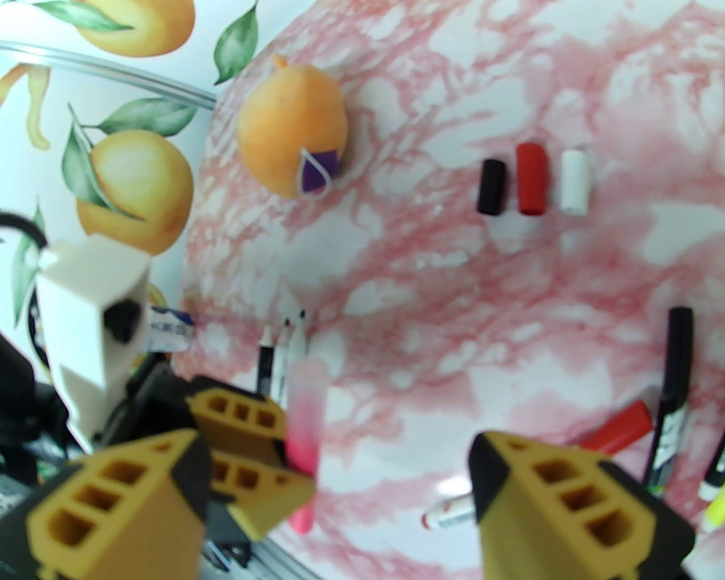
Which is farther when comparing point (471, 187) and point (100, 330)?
point (471, 187)

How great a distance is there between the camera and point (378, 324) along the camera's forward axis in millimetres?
262

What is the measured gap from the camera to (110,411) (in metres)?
0.146

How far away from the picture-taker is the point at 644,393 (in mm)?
120

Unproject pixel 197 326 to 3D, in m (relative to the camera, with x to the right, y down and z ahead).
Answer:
(-0.217, 0.081, 0.544)

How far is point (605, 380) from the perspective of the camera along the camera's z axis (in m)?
0.138

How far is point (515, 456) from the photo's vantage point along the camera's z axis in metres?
0.071

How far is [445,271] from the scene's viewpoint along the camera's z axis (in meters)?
0.226

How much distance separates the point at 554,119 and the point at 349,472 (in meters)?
0.276

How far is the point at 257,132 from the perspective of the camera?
0.264 m

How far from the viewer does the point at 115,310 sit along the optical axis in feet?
0.360

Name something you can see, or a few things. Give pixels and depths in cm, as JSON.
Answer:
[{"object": "orange soft toy", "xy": [293, 135], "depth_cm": 25.8}, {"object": "white plastic cap", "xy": [576, 183], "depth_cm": 15.3}, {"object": "stubby black plastic cap", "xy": [491, 188], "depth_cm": 19.4}, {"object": "red plastic cap", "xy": [532, 179], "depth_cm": 17.3}]

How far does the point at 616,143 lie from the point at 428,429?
19.8cm

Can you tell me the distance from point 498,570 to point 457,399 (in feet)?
0.473

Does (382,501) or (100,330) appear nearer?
(100,330)

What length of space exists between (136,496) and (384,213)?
24.7cm

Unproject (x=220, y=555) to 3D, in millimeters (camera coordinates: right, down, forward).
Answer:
(-170, 400, 394)

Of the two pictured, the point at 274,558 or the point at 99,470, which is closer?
the point at 99,470
